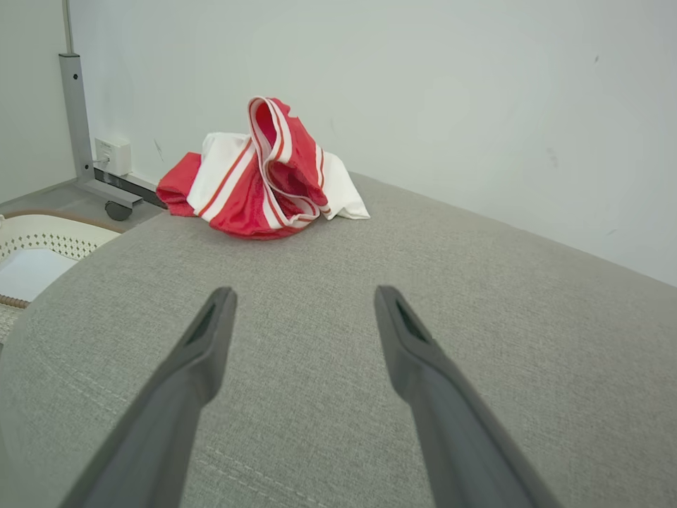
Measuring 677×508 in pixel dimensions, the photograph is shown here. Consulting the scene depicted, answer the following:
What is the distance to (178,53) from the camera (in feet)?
2.45

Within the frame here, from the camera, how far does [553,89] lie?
61.3 cm

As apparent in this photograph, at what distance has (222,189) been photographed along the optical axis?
0.28 metres

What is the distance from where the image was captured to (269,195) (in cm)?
28.8

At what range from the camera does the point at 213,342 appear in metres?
0.08

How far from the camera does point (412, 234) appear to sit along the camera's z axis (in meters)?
0.36

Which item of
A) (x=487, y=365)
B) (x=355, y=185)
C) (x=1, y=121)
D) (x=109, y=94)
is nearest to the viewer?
(x=487, y=365)

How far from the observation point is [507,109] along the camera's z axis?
0.64m

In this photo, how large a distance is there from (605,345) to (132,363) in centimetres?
34.0

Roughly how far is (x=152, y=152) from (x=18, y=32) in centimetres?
37.4

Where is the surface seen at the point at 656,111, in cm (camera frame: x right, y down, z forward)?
(51.1, -23.0, 59.1)

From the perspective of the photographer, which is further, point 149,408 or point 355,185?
point 355,185

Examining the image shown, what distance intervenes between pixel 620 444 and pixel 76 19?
1.22 m

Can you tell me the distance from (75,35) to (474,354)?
1.13 meters

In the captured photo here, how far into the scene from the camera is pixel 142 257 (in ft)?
0.85

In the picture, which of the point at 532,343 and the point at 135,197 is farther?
the point at 135,197

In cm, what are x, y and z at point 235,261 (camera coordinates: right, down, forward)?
(-8.2, 0.6, 27.0)

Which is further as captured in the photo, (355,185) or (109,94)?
(109,94)

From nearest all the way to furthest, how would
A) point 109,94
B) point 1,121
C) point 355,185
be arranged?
point 355,185, point 1,121, point 109,94

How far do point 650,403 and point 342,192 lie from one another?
0.951 feet

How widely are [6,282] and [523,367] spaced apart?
76.9cm

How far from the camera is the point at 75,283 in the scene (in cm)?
22.9

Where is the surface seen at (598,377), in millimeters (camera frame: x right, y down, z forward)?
(179, 85, 260)
